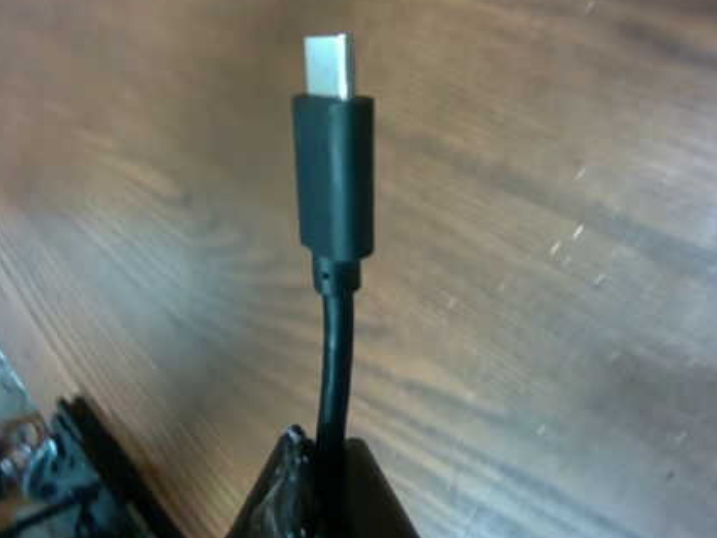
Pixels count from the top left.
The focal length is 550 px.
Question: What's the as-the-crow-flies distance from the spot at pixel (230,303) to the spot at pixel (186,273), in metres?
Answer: Approximately 0.050 m.

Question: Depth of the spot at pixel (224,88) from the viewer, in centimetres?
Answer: Its depth is about 34.9 cm.

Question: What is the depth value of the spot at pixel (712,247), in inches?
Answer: 7.5 in from the camera.

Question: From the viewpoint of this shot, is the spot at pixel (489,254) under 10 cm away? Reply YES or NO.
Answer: NO

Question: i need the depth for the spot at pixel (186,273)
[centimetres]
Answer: I'd estimate 36.8 cm.

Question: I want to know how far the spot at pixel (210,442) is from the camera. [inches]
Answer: Estimated at 13.7 in.

